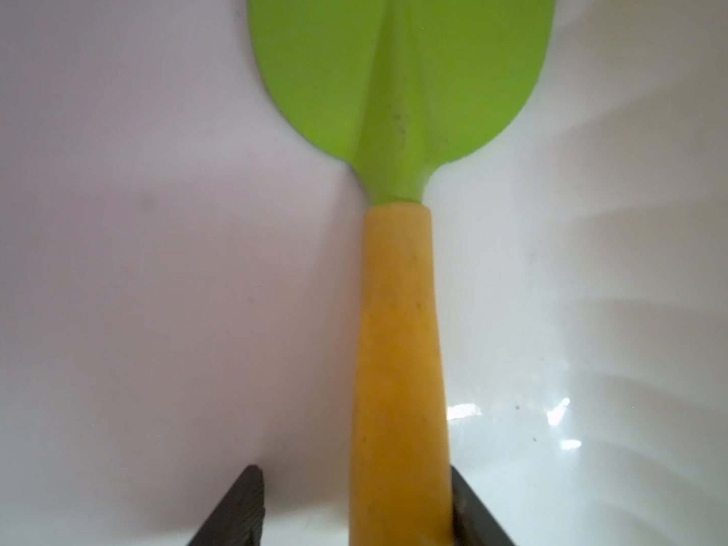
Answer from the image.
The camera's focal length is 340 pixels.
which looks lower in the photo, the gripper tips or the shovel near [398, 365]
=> In the photo, the gripper tips appear lower than the shovel near [398, 365].
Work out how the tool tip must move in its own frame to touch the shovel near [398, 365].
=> Roughly 1.1 cm right, 4.0 cm up and 0.0 cm back.
